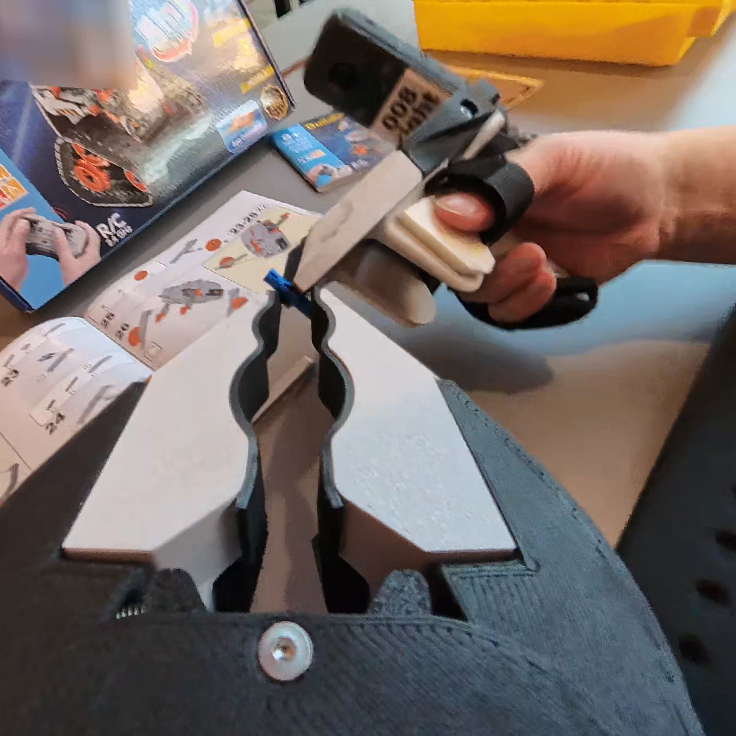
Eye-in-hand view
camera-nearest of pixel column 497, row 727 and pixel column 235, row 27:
Pixel column 497, row 727.
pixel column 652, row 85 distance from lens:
429 mm.
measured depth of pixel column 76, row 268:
312 mm.
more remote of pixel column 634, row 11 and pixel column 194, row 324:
Pixel column 634, row 11.
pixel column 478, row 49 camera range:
508 mm.
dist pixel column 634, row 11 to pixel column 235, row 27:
351 mm.
